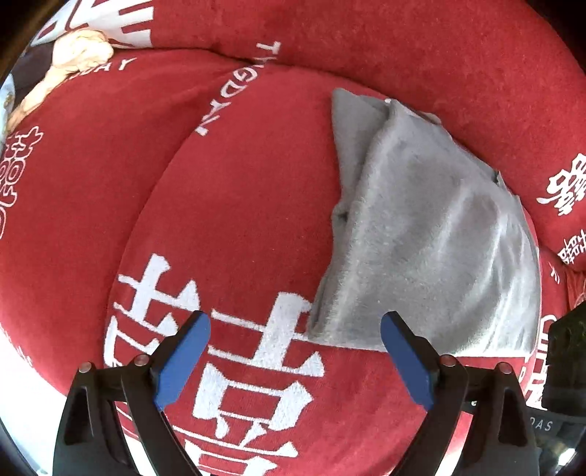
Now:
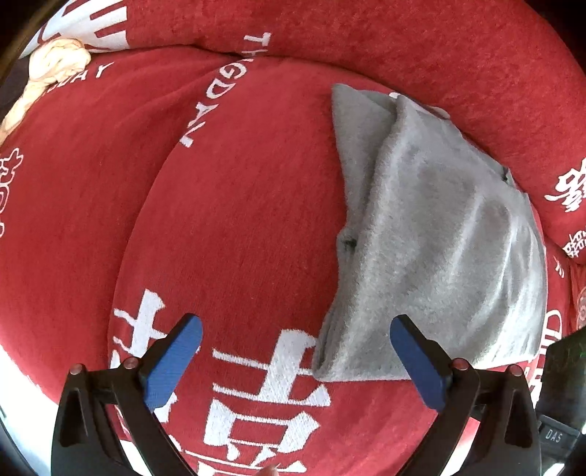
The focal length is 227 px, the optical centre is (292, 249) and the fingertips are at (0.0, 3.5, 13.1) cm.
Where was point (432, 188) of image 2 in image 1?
[420, 177]
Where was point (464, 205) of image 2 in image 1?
[451, 193]
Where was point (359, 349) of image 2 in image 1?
[352, 313]
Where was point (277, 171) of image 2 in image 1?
[281, 158]
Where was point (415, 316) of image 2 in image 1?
[405, 288]
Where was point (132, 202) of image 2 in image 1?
[148, 180]
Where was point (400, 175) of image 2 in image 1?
[389, 163]
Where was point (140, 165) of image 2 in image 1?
[158, 149]
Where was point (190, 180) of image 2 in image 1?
[203, 163]
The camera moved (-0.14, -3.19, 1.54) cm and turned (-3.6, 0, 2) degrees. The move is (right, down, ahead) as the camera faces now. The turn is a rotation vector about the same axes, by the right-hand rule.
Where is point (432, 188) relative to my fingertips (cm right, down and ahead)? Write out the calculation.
Same point in image 1: (420, 177)
Lens distortion: too large to triangulate
Depth by eye: about 17.8 cm
Right of the camera: about 13.1 cm
Down from the camera: about -5.7 cm
From the fingertips = (right, down, depth) - fingertips = (13.1, -5.7, 17.8) - (0.0, 3.5, 13.1) = (13.1, -9.2, 4.7) cm
Is that point where the fingertips would close? no
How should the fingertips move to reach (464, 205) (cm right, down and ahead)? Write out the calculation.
Same point in image 1: (451, 193)
Lens distortion: too large to triangulate
Depth by eye: about 17.2 cm
Right of the camera: about 16.8 cm
Down from the camera: about -4.3 cm
From the fingertips = (right, down, depth) - fingertips = (16.8, -4.3, 17.2) - (0.0, 3.5, 13.1) = (16.8, -7.8, 4.1) cm
Is that point where the fingertips would close? no
